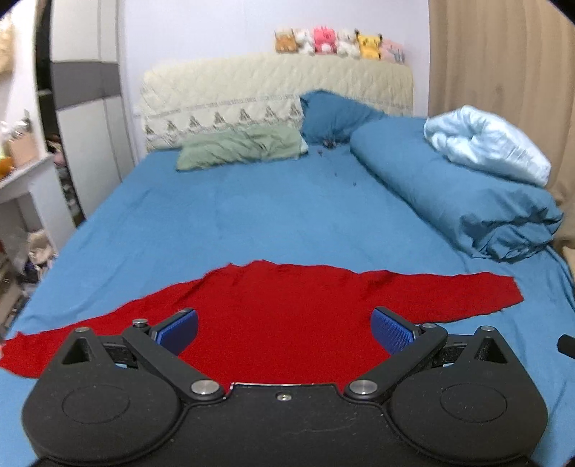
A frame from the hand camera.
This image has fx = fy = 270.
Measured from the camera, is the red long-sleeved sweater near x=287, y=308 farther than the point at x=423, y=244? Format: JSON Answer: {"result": false}
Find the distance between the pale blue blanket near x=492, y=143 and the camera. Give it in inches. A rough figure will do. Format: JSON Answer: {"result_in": 20}
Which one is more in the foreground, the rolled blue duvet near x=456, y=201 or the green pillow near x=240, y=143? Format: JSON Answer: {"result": "rolled blue duvet"}
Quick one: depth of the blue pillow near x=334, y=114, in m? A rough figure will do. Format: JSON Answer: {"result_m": 1.35}
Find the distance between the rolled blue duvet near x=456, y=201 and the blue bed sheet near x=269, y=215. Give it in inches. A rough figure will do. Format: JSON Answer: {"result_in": 21}
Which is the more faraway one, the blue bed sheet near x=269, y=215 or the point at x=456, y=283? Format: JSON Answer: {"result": "blue bed sheet near x=269, y=215"}
